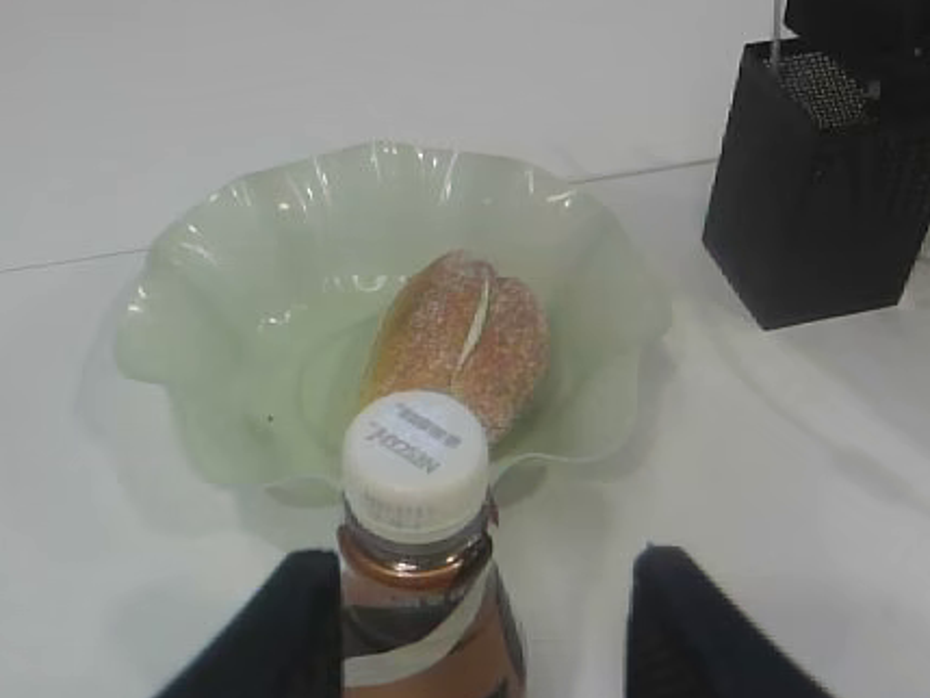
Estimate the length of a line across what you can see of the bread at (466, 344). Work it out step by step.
Real size ≈ 6.7 cm
Endpoints: (384, 319), (545, 368)
Apparent size = sqrt((545 - 384)^2 + (368 - 319)^2) = 168 px
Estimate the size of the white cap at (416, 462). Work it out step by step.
Real size ≈ 3.3 cm
Endpoints: (416, 393), (416, 543)
Apparent size = 543 - 393 = 150 px
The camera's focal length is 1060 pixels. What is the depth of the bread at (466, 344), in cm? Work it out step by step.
Depth = focal length * real size / apparent size = 1060 * 6.7 / 168 = 42.3 cm
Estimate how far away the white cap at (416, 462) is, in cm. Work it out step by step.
Depth = focal length * real size / apparent size = 1060 * 3.3 / 150 = 23.3 cm
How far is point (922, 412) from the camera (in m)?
0.461
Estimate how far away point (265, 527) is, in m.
0.414
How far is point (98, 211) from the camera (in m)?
0.560
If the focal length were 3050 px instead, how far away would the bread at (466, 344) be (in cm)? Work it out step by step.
Depth = focal length * real size / apparent size = 3050 * 6.7 / 168 = 121.6 cm
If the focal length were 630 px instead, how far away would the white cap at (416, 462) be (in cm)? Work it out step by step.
Depth = focal length * real size / apparent size = 630 * 3.3 / 150 = 13.9 cm
